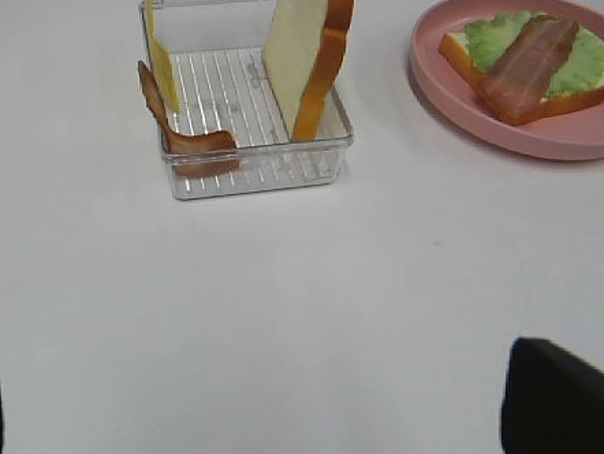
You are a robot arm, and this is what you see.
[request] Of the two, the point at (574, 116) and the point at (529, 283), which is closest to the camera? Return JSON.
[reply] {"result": "point at (529, 283)"}
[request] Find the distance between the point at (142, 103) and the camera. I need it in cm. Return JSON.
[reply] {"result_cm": 53.9}
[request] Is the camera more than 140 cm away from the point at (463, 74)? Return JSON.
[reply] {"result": false}
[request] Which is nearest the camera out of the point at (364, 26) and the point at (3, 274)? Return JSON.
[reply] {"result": "point at (3, 274)"}
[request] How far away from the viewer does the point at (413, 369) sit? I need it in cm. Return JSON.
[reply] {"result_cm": 41.1}
